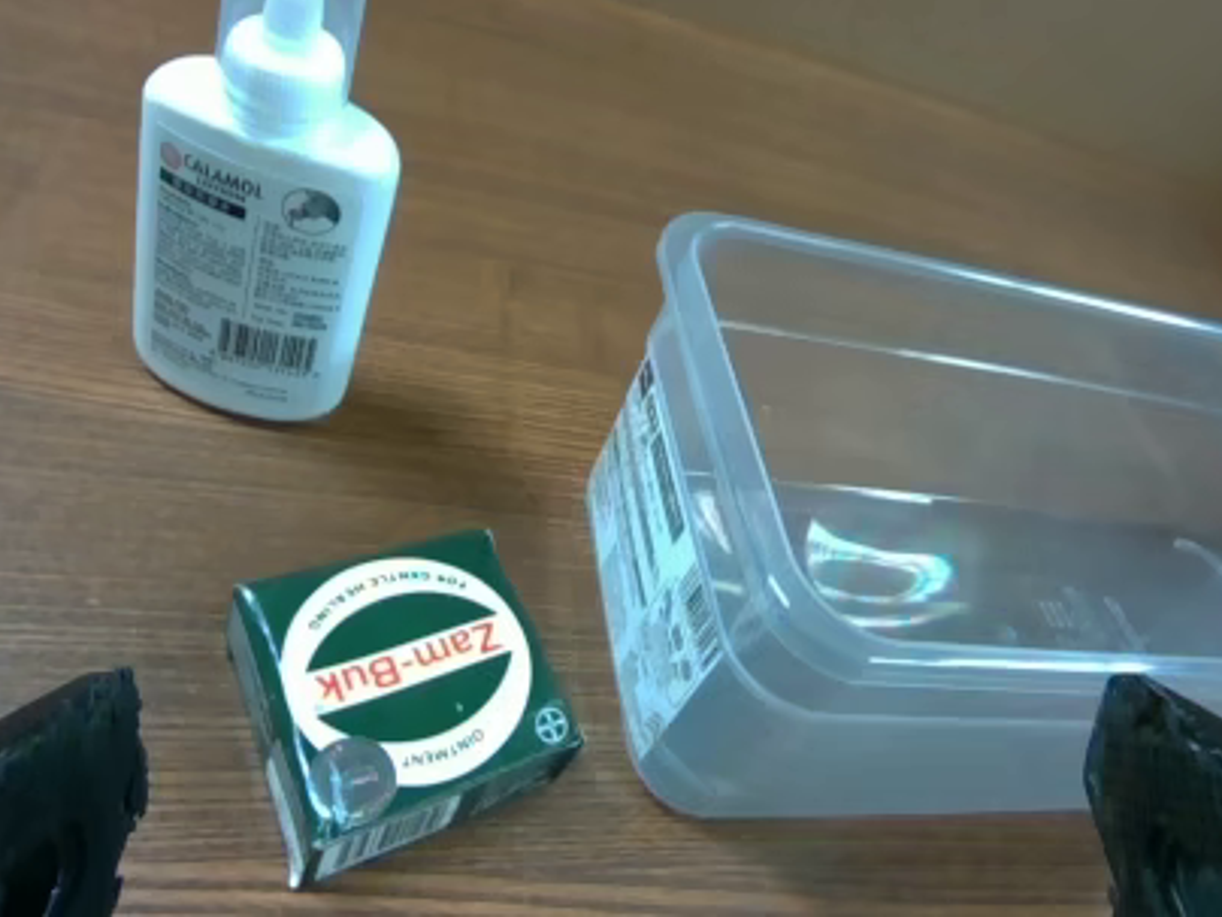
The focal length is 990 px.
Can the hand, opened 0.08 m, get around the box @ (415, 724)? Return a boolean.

True

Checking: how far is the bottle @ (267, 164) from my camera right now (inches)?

8.8 in.

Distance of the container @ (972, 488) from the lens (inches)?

14.3 in.

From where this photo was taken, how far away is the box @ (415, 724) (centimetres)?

21.0 cm.

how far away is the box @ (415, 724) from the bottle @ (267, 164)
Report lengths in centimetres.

12.9 cm.

